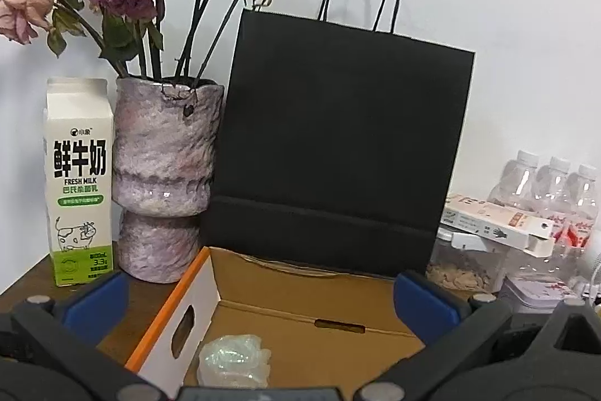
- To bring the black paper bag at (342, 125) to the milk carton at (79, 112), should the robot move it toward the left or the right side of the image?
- left
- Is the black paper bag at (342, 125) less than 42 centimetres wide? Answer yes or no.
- yes
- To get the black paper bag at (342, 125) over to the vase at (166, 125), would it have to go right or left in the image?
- left
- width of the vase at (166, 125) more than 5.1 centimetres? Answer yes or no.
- yes
